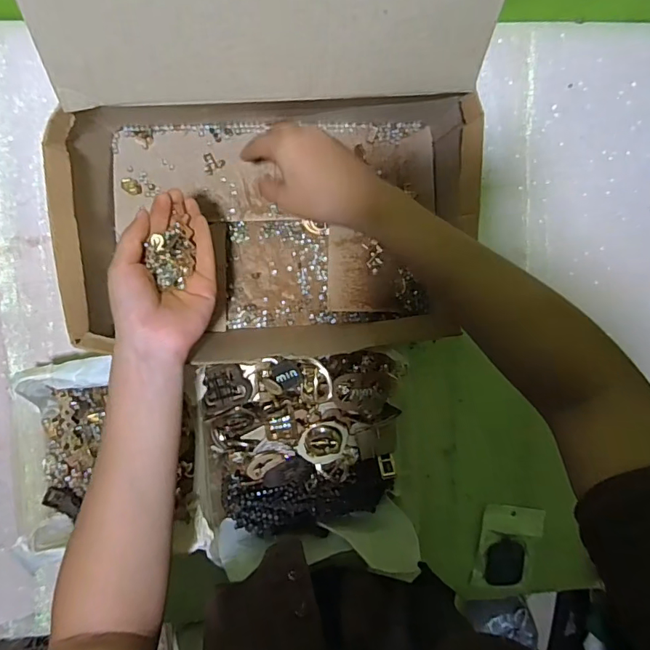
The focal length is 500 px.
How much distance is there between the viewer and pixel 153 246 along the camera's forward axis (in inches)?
15.26

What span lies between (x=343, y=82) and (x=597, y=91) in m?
0.299

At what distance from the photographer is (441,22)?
1.126ft

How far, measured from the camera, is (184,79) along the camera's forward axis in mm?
366

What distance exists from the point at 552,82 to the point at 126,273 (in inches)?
17.72

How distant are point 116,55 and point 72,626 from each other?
0.383 meters

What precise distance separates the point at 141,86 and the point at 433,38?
215 millimetres

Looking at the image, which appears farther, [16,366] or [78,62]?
[16,366]

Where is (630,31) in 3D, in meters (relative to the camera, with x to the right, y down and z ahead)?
(0.308, -0.296, 0.500)

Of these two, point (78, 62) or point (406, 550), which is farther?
point (406, 550)

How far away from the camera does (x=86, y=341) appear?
392 mm

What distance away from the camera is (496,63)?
494mm

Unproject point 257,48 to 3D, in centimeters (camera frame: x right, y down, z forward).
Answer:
(-4.8, -19.6, 35.2)

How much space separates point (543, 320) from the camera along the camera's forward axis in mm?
312

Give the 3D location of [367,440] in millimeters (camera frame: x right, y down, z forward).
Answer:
(42, 113, 485)

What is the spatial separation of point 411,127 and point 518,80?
11.9cm

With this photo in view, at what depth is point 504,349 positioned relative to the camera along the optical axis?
33.3cm

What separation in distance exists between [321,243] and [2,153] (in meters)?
0.315

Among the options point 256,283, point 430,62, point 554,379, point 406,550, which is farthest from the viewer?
point 256,283

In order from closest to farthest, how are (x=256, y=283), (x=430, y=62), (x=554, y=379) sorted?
1. (x=554, y=379)
2. (x=430, y=62)
3. (x=256, y=283)

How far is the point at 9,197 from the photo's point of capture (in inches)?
18.67

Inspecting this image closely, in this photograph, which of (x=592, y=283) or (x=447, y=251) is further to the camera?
(x=592, y=283)

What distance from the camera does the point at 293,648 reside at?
0.296 m
